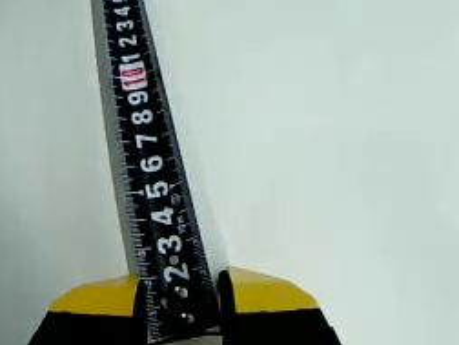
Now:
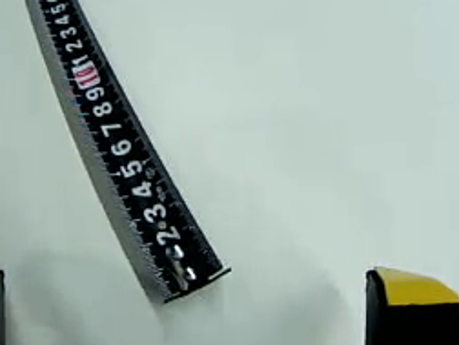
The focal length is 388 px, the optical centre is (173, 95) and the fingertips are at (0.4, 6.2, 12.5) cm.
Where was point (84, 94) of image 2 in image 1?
[126, 96]
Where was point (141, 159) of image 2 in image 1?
[169, 181]
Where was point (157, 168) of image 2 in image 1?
[183, 196]
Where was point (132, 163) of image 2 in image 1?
[159, 183]
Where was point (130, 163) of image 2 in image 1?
[157, 183]
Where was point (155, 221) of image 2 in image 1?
[167, 254]
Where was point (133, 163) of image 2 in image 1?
[160, 184]
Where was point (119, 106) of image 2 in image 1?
[160, 118]
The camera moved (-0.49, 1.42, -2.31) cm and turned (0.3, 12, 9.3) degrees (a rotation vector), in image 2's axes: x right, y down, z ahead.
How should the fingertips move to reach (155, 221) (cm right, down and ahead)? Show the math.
In image 1: (167, 254)
Lens distortion: too large to triangulate
Estimated depth: about 13.3 cm
Right of the camera: about -0.6 cm
Down from the camera: about 4.5 cm
From the fingertips = (right, down, depth) - fingertips = (-0.6, 4.5, 13.3) - (0.4, 6.2, 12.5) = (-1.0, -1.7, 0.8) cm
Between the fingers? maybe
